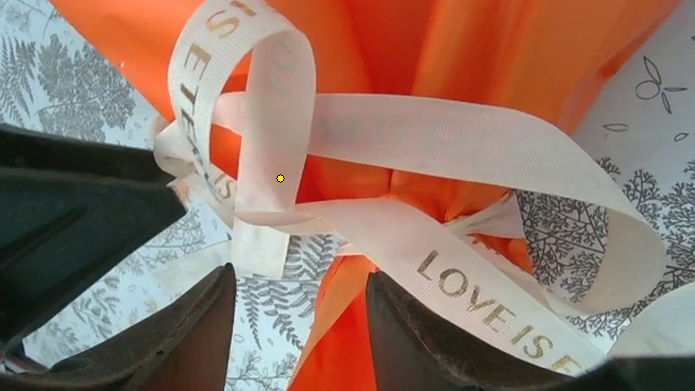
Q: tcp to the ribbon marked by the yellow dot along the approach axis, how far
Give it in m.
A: ~0.033 m
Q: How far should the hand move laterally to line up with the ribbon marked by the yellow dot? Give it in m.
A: 0.007 m left
